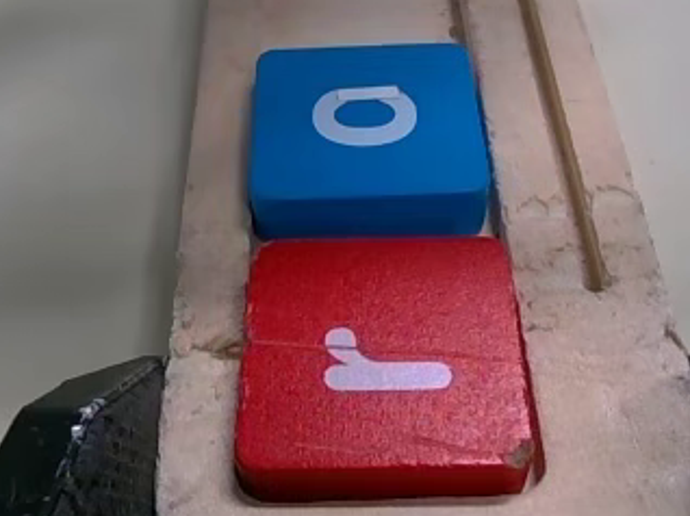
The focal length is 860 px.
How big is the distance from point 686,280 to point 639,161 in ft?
0.074

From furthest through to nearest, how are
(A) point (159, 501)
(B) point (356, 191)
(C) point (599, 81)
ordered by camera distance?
1. (C) point (599, 81)
2. (B) point (356, 191)
3. (A) point (159, 501)

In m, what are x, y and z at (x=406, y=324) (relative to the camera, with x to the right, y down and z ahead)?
(0.007, 0.008, 0.096)

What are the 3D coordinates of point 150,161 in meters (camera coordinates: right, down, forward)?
(-0.029, -0.014, 0.129)

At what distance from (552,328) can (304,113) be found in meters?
0.044

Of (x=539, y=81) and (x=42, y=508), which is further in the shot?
(x=539, y=81)

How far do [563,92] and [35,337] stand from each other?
8.2 cm

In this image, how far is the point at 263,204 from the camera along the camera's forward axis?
10.9 centimetres

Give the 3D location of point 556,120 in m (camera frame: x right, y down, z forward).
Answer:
(0.030, -0.020, 0.125)

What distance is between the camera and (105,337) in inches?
4.25

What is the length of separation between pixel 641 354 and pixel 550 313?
0.011 metres

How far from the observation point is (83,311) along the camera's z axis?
11.1 centimetres

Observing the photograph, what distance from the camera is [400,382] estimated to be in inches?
3.57

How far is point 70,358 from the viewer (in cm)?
10.6

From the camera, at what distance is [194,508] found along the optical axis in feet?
0.283

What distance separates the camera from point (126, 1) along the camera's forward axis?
15.7 centimetres

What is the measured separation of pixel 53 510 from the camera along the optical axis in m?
0.067

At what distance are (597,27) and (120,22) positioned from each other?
3.19 inches

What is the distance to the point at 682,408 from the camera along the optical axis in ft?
0.306

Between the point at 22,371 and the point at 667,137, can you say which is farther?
the point at 667,137

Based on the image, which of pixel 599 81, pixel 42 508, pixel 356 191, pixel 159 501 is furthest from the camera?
pixel 599 81
